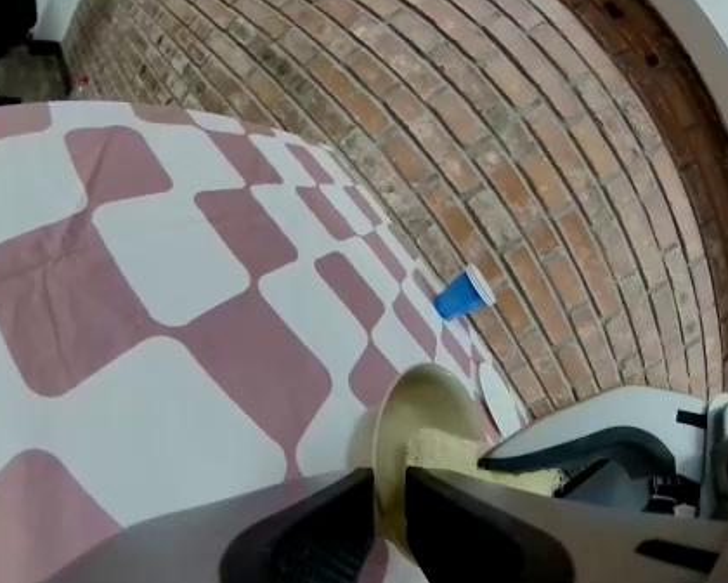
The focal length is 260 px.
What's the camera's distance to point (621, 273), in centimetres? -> 39.0 centimetres
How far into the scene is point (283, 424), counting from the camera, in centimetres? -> 13.1 centimetres
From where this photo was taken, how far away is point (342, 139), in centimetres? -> 52.5 centimetres
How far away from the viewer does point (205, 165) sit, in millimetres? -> 212 millimetres
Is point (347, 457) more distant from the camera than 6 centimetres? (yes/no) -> yes
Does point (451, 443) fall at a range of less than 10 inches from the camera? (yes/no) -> yes
